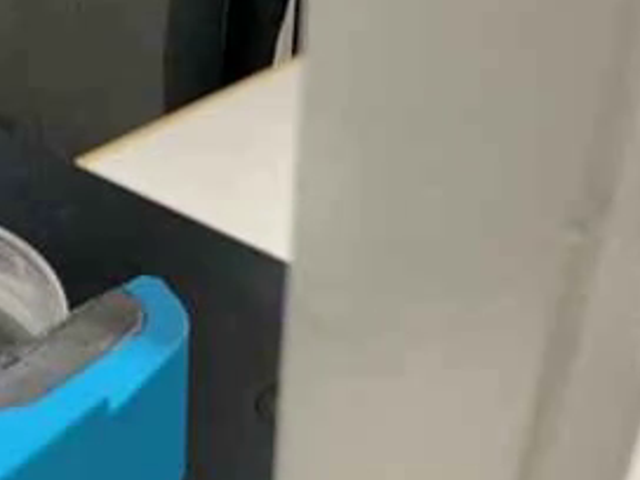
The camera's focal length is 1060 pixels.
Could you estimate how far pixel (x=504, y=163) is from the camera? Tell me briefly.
2.4 inches from the camera.
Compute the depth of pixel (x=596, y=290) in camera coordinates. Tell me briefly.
Estimated at 2.5 inches.
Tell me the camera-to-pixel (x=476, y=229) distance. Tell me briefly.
Close to 2.5 inches.
